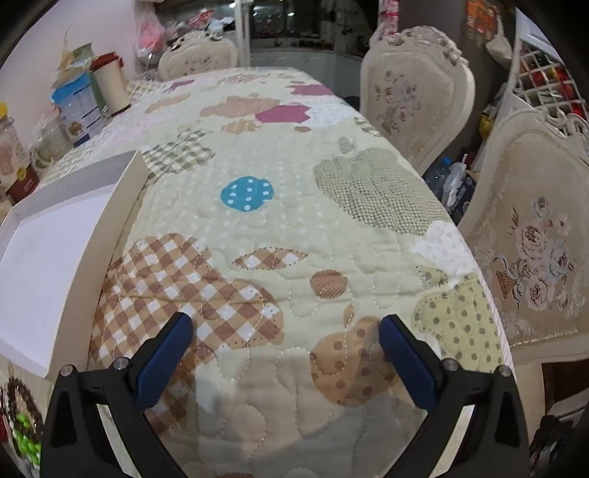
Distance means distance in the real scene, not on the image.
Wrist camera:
d(pixel [272, 433], pixel [129, 349]): 3.6 inches
camera-to-pixel [129, 349] distance: 3.9 inches
farthest of pixel [248, 374] and pixel [423, 235]: pixel [423, 235]
pixel [268, 305] observed depth: 4.6 inches
distance between pixel [284, 362] and pixel [134, 121]: 19.3 inches
